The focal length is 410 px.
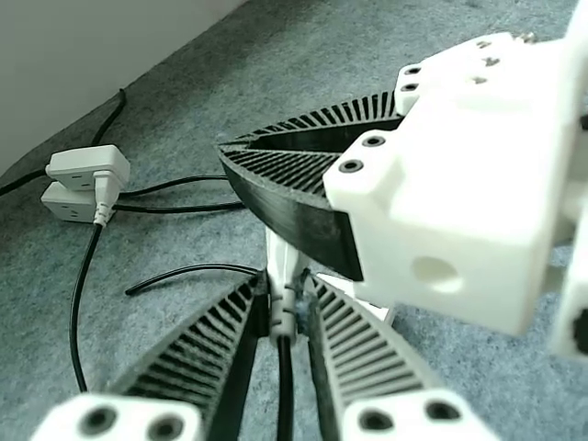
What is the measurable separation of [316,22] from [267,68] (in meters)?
0.10

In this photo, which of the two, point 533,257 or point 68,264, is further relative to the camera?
point 68,264

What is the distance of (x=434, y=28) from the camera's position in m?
0.44

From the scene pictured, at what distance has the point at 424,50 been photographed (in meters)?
0.41

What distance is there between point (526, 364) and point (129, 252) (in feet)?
0.88

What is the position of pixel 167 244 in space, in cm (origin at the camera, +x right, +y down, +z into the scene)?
(-9.5, 1.9, 31.2)

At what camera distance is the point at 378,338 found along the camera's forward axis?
0.306ft

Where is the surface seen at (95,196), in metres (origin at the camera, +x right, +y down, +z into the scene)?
(-0.156, -0.019, 0.327)

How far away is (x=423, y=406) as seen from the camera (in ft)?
0.24

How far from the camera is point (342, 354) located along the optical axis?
91mm

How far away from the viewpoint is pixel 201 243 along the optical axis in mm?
305

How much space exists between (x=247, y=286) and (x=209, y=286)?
16.3cm

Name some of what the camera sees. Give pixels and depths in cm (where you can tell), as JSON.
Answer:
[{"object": "white plug", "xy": [286, 311], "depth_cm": 12.6}, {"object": "black cord", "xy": [194, 268]}]

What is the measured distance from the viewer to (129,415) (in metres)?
0.07

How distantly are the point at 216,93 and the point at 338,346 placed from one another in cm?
39.5

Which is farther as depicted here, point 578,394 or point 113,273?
point 113,273

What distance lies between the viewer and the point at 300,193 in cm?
11.1

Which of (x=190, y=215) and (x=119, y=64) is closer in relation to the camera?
(x=190, y=215)
